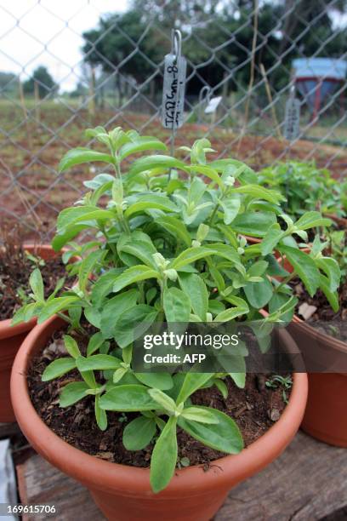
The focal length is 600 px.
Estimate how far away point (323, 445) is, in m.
0.768
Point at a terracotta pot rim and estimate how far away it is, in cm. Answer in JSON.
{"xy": [141, 475], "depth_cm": 51.4}
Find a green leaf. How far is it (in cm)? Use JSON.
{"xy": [164, 457], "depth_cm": 47.6}
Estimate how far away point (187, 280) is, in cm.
53.3
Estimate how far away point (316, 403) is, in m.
0.744
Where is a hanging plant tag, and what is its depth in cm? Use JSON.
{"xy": [173, 92], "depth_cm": 67.3}
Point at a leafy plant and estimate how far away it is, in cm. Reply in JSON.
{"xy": [169, 283], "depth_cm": 56.4}
